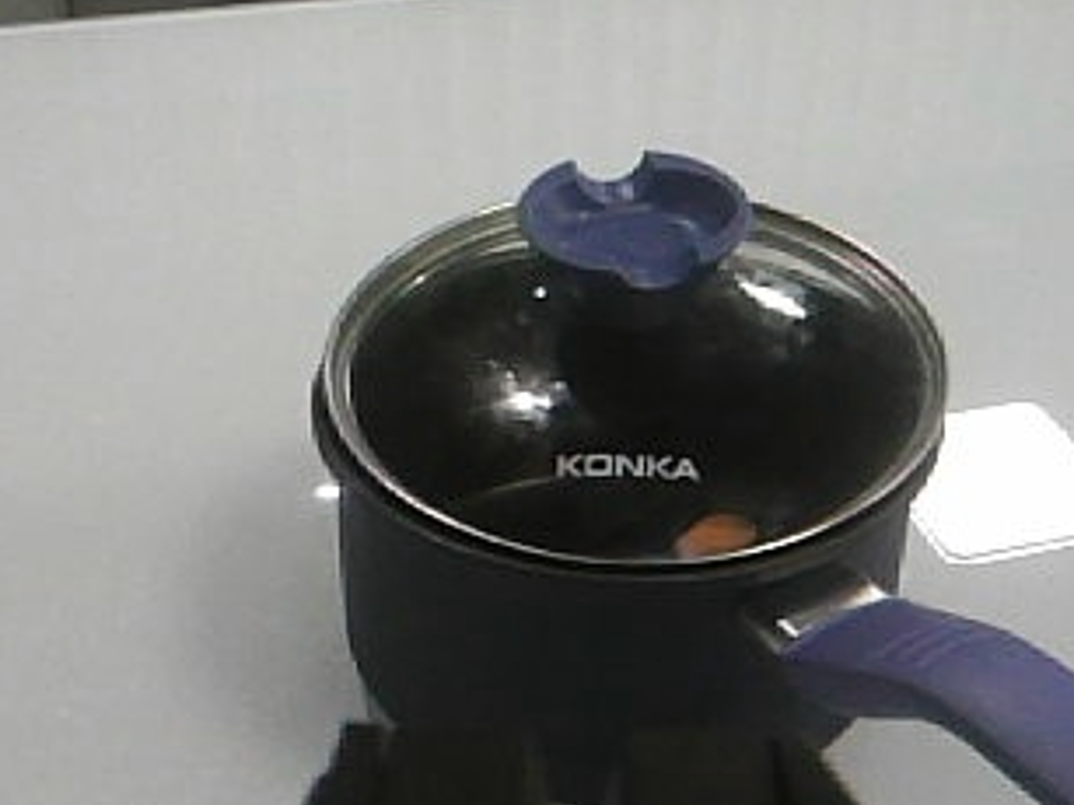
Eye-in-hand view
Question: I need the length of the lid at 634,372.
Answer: around 0.166 meters

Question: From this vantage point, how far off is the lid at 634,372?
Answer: around 0.435 meters

